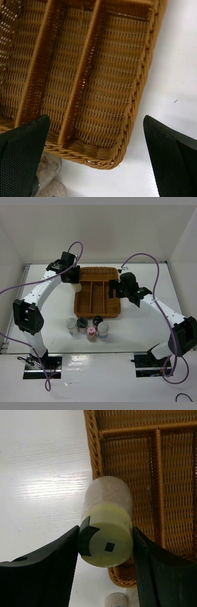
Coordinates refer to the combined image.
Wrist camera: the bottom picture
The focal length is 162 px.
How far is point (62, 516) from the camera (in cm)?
32.2
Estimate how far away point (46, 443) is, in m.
0.29
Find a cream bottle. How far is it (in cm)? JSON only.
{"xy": [106, 520], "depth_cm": 12.1}
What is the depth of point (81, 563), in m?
0.35
